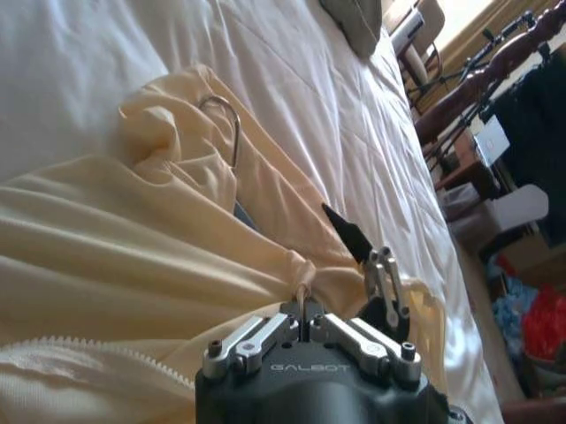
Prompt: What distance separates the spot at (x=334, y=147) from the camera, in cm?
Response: Depth: 53.6 centimetres.

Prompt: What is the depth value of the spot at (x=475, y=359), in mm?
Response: Somewhere near 634 millimetres.

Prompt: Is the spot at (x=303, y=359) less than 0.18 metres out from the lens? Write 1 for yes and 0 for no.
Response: 1

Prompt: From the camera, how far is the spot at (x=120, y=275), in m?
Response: The camera is 0.192 metres from the spot at (x=120, y=275).

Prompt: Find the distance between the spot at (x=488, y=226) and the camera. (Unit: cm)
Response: 357.9 centimetres or so.

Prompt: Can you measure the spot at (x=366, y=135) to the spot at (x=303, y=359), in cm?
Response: Best guess: 58.3 centimetres.

